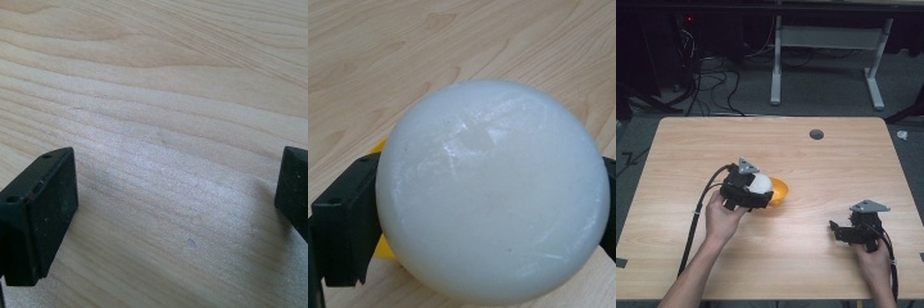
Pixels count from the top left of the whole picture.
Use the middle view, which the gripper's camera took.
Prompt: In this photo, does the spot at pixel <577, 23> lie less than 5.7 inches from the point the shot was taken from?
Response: No

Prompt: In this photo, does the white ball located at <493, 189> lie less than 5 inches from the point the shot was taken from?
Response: Yes

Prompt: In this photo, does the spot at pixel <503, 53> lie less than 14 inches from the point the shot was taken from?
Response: Yes

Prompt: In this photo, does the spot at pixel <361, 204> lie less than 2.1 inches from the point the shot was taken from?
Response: No

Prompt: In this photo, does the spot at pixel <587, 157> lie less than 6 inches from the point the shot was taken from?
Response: Yes

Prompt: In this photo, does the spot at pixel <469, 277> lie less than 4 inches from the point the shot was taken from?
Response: Yes

